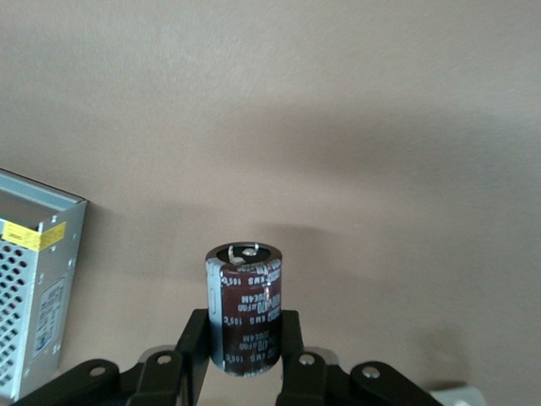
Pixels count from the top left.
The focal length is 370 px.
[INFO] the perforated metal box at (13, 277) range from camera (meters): 0.184
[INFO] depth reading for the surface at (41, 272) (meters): 0.186
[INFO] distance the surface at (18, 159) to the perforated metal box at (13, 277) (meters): 0.068
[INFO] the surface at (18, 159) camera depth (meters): 0.207
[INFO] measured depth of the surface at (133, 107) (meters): 0.193
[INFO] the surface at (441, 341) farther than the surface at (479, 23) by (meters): 0.045
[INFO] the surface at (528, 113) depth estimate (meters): 0.175
